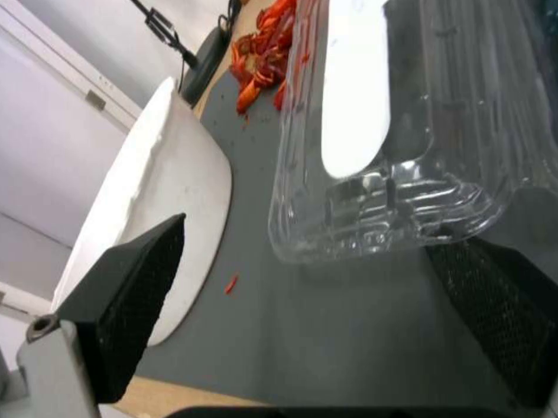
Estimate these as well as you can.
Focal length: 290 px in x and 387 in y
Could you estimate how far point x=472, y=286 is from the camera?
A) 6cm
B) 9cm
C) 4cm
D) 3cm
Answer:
B
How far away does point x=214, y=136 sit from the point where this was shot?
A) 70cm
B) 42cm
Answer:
B
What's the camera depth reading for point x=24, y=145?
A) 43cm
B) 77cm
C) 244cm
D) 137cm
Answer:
B
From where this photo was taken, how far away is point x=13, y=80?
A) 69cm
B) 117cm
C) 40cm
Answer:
A
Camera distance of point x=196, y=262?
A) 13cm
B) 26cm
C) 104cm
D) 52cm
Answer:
B
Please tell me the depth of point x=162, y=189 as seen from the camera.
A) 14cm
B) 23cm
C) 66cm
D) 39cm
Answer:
B
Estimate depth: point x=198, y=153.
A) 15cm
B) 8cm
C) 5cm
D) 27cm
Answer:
D
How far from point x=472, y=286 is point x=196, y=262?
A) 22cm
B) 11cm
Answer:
A
